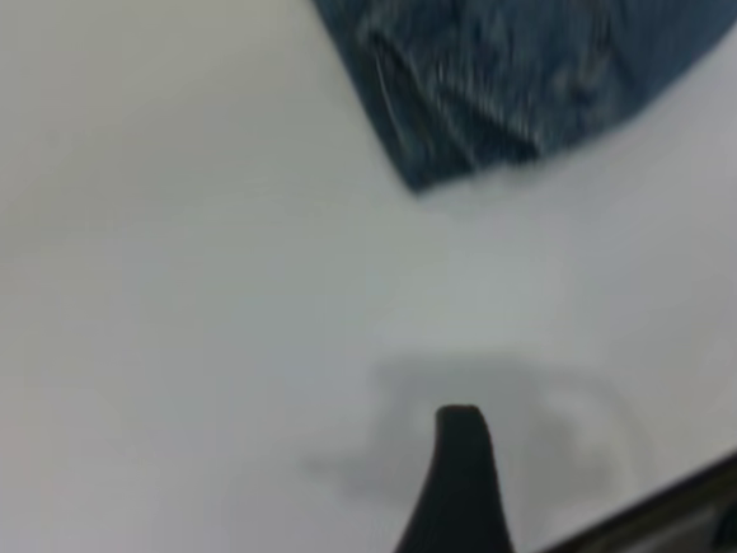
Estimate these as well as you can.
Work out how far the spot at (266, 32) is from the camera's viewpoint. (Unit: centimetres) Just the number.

51.7

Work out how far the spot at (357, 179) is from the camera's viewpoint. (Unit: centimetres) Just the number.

49.3

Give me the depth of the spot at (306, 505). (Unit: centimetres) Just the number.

45.6

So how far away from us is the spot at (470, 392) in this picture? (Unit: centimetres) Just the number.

46.3

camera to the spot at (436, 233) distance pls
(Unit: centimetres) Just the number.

48.4

